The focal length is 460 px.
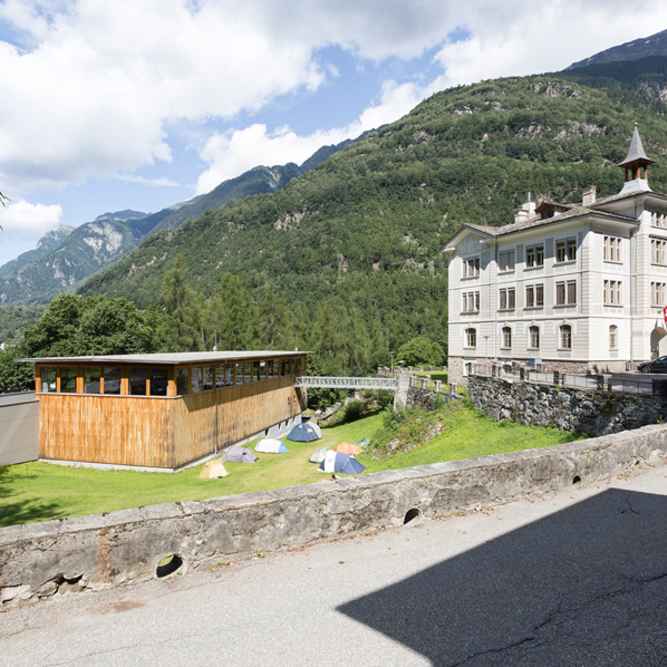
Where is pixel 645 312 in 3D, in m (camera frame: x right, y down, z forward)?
(19.66, -1.31, 28.70)

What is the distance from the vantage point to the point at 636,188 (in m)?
32.4

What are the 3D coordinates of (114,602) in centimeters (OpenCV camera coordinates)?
(-206, 252, 427)

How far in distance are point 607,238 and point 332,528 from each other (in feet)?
96.6

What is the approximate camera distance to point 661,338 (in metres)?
29.2

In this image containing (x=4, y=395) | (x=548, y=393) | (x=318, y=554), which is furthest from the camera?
(x=4, y=395)

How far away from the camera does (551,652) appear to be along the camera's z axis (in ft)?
10.8

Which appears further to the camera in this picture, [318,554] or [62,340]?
[62,340]

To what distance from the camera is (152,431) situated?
70.6 feet

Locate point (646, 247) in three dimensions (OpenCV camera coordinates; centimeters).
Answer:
(1954, -537, 2847)

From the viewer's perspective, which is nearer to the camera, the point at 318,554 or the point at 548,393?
the point at 318,554

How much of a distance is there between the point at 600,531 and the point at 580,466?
2.06m

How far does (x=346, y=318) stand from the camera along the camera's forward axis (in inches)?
2559

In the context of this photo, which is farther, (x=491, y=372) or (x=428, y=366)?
(x=428, y=366)

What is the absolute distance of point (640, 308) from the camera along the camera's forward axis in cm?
2880

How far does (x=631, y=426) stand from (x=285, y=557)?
14.3 m

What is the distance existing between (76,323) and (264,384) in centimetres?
2954

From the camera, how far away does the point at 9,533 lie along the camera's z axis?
14.1 feet

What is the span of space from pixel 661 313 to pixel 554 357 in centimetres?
745

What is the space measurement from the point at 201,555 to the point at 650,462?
8.51 metres

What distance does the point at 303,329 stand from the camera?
215 feet

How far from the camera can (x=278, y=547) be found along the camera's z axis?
17.2 ft

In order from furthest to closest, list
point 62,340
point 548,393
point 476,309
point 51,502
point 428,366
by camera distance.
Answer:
point 428,366 > point 62,340 > point 476,309 > point 548,393 > point 51,502
